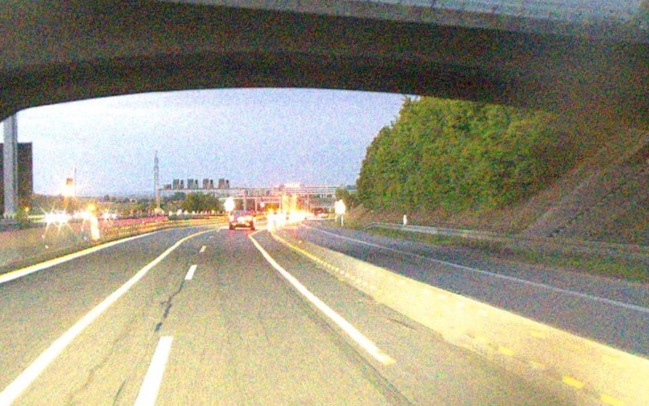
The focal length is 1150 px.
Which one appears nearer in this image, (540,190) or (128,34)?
(128,34)

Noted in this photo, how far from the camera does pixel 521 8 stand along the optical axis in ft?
128

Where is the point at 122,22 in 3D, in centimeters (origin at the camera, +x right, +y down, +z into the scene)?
(-592, -503, 3336)

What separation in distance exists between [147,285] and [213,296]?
305 centimetres

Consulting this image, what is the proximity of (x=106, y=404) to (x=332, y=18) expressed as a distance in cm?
2773

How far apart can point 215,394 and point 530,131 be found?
2218 inches

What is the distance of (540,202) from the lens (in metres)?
60.5

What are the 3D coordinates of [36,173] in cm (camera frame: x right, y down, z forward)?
(-1385, -137, 5442)

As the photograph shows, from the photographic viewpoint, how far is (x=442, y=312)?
14.8 m

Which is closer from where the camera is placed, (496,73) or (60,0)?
(60,0)

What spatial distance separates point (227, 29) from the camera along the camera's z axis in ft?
115

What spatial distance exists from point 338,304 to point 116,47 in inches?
669

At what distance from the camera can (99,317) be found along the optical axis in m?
15.7

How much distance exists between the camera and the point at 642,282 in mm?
25959

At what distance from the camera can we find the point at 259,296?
19809 mm

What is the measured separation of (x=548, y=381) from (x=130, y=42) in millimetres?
25227

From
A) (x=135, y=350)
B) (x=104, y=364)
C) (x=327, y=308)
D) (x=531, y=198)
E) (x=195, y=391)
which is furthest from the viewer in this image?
(x=531, y=198)

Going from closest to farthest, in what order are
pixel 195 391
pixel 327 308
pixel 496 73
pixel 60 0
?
pixel 195 391 < pixel 327 308 < pixel 60 0 < pixel 496 73

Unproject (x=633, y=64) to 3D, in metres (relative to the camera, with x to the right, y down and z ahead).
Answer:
(11.23, -4.81, 43.21)

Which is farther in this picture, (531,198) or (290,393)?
(531,198)

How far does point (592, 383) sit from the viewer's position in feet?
30.0

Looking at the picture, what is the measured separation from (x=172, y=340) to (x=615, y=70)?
1339 inches

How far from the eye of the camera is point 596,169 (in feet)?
191
